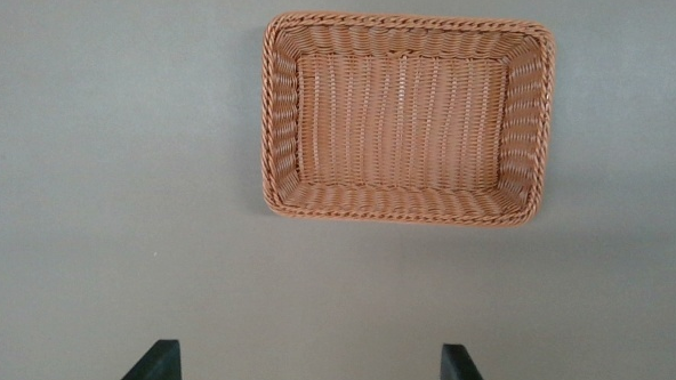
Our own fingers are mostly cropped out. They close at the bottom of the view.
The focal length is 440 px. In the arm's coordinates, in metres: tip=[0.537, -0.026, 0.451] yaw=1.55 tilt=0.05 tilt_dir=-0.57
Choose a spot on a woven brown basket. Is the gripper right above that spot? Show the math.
Woven brown basket: pixel (407, 213)
Going straight down, the gripper lands at: (339, 210)
Error right in the picture: about 0.085 m
Error up in the picture: about -0.006 m
Picture right, in the arm's axes = (cos(yaw), sin(yaw)) = (cos(1.55), sin(1.55)) = (0.021, 1.000)
Picture up, in the arm's axes = (-sin(yaw), cos(yaw)) = (-1.000, 0.021)
Move = error right * picture right + error up * picture up = 0.085 * (0.021, 1.000) + (-0.006) * (-1.000, 0.021) = (0.008, 0.085) m
Target = tip + move = (0.537, -0.026) + (0.008, 0.085) = (0.545, 0.059) m
Distance to move = sqrt(0.008^2 + 0.085^2) = 0.085 m
Lined up (within 0.02 m)? 0.085 >= 0.02, so no
